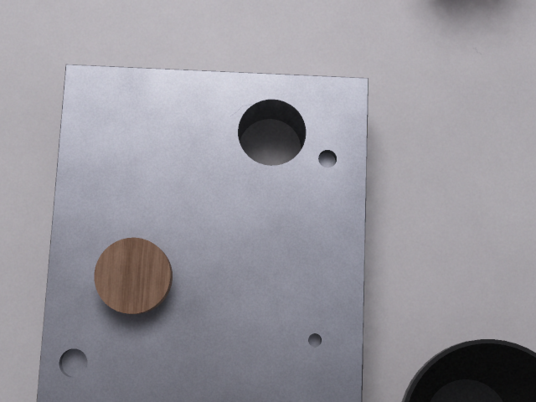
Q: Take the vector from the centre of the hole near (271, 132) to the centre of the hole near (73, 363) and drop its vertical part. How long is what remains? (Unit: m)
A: About 0.14 meters.
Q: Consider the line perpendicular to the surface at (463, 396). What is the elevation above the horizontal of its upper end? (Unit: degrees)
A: About 90°.
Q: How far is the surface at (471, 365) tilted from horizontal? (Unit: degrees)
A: About 52°.
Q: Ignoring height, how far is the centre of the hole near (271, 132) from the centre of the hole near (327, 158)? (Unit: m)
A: About 0.03 meters.
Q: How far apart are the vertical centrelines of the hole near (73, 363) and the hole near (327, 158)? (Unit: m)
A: About 0.15 meters.
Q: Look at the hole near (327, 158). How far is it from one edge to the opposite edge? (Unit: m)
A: About 0.01 meters.
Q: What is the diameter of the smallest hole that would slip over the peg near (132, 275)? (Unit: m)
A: About 0.03 meters.
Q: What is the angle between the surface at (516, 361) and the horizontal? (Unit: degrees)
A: About 68°.
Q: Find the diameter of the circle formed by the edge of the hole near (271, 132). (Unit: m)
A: About 0.03 meters.
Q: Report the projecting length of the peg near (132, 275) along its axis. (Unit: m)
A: About 0.01 meters.
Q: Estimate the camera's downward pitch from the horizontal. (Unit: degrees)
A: About 81°.
